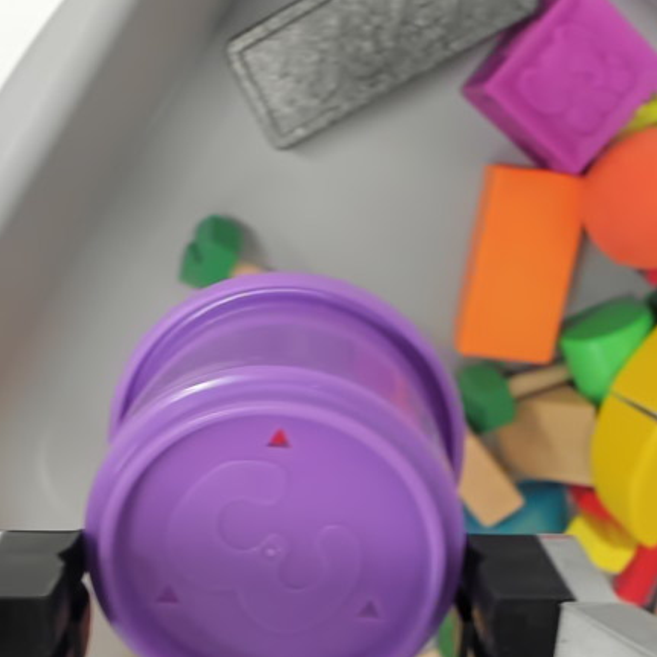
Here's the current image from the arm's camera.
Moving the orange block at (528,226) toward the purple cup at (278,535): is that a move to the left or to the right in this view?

left

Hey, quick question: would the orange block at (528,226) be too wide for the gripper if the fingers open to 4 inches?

no

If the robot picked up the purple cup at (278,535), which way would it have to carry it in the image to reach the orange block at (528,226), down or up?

up

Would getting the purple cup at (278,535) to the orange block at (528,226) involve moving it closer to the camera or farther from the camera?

farther

